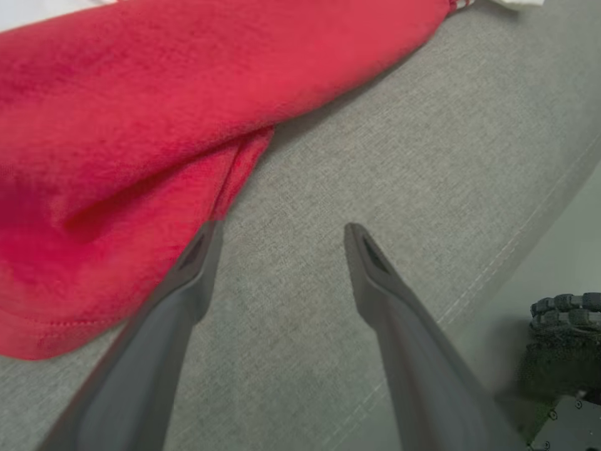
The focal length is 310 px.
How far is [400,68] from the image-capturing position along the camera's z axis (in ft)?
0.59

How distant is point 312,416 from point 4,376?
12.5 centimetres

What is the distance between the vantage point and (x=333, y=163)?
155 millimetres

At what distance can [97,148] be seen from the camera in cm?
9.7

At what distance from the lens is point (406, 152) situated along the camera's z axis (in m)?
0.17

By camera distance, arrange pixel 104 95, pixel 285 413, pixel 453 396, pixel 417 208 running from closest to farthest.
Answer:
pixel 453 396 < pixel 104 95 < pixel 285 413 < pixel 417 208

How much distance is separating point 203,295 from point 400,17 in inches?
7.08

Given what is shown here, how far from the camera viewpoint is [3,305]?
0.10 m

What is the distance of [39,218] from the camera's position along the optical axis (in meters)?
0.10

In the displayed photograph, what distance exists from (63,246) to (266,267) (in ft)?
0.27

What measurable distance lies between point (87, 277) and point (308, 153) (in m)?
0.11

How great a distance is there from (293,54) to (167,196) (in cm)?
8.6

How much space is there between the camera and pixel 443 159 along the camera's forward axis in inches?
6.77

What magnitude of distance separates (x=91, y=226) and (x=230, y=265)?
5.7 centimetres

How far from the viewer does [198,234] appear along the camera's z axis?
95mm

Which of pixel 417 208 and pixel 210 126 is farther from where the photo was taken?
pixel 417 208

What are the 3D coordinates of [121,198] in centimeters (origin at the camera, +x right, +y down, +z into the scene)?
(-6.9, -1.0, 11.2)

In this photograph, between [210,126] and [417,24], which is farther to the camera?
[417,24]

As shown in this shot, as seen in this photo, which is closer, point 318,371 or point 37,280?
point 37,280

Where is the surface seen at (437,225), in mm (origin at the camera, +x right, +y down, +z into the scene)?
(71, 0, 164)

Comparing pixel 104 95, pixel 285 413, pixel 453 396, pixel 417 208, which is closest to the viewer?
pixel 453 396

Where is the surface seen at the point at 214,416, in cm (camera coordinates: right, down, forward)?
(-3.5, 7.8, 12.2)

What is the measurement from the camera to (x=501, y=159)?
18.4cm
